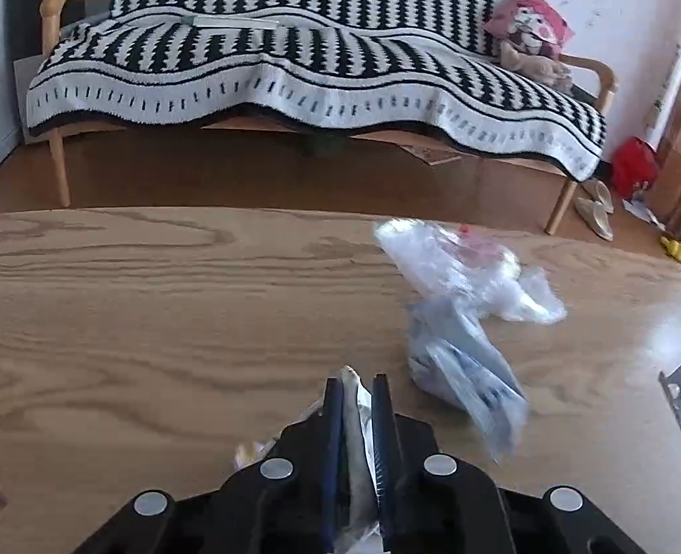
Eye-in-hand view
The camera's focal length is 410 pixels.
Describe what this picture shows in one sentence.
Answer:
A black gripper holds a crumpled wrapper over a wooden table with crumpled plastic bags on it, in front of a wooden-framed sofa draped with a black and white patterned cover.
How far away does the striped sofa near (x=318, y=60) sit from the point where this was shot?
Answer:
Around 83.3cm.
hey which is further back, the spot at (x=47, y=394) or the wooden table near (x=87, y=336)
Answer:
The wooden table near (x=87, y=336).
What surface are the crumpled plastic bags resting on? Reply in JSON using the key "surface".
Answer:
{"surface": "wooden table"}
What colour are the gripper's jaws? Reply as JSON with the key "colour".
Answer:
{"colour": "black"}
